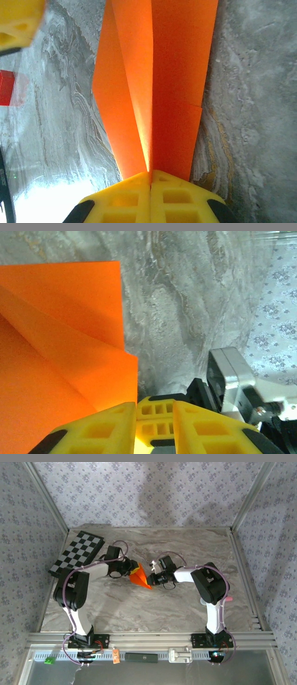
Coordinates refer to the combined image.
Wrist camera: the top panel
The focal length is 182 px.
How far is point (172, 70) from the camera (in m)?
0.086
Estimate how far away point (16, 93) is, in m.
0.327
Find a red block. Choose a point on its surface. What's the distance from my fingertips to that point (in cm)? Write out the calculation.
Where the fingertips would meet: at (151, 180), depth ~ 9.3 cm
Red block: at (6, 87), depth ~ 34.5 cm
Forward = object depth - fingertip depth = 34.5 - 9.3 = 25.2 cm
Right of the fingertips ~ -27.5 cm
Down from the fingertips ~ -8.2 cm
Straight-line distance = sqrt(forward**2 + right**2 + down**2) = sqrt(25.2**2 + (-27.5)**2 + (-8.2)**2) = 38.2 cm
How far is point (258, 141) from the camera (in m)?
0.067
